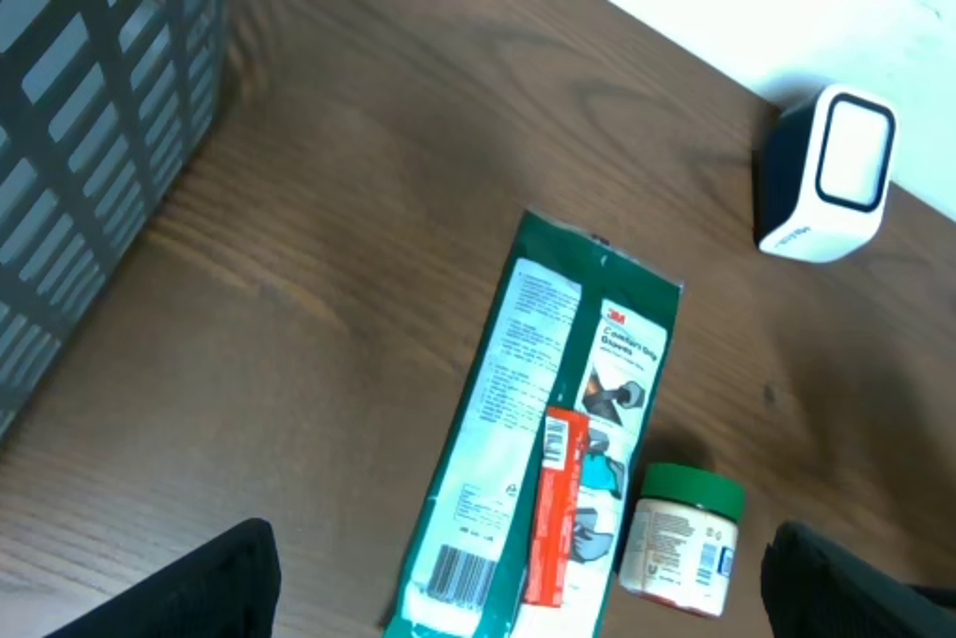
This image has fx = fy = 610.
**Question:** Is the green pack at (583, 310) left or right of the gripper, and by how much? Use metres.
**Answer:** 0.048 metres to the right

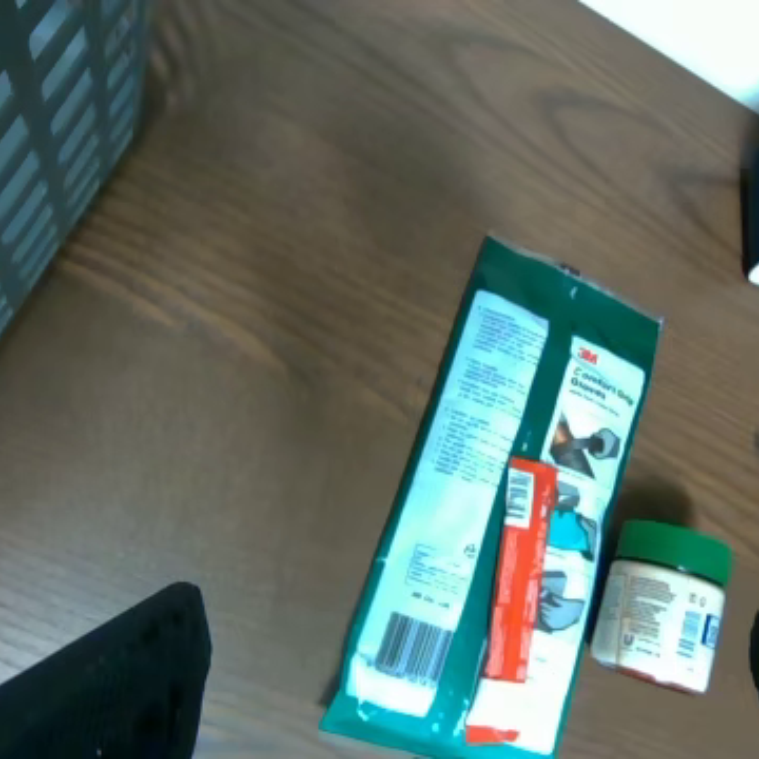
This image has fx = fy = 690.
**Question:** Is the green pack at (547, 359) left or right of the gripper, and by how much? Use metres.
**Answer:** 0.045 metres to the right

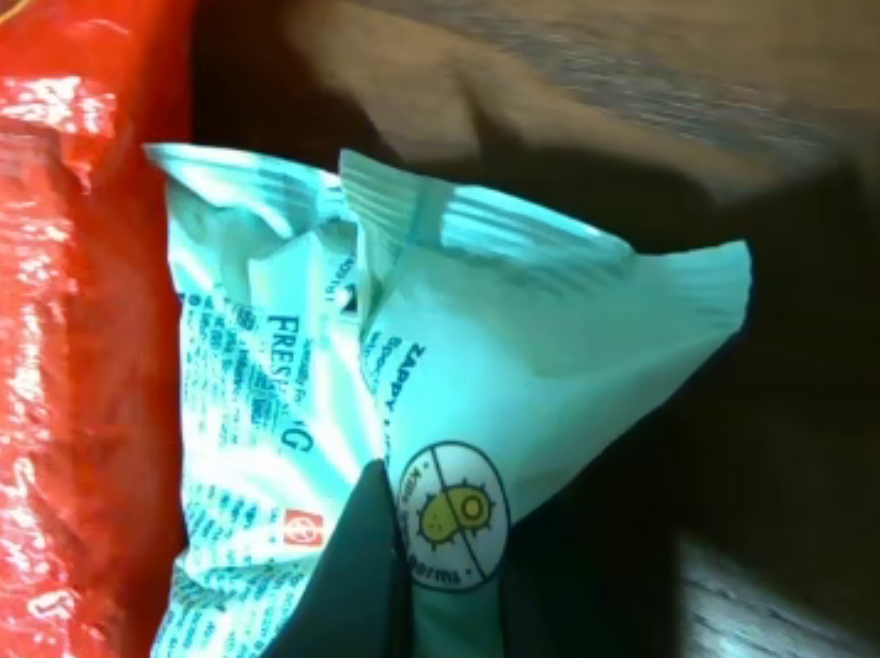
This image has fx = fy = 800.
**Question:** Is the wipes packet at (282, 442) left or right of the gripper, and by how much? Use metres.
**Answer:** 0.018 metres to the left

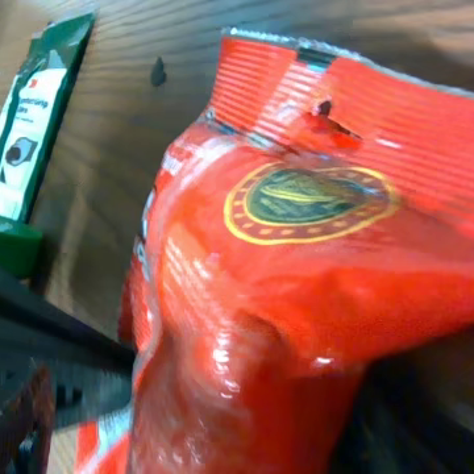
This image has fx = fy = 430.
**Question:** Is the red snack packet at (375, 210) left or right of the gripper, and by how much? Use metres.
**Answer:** 0.040 metres to the right

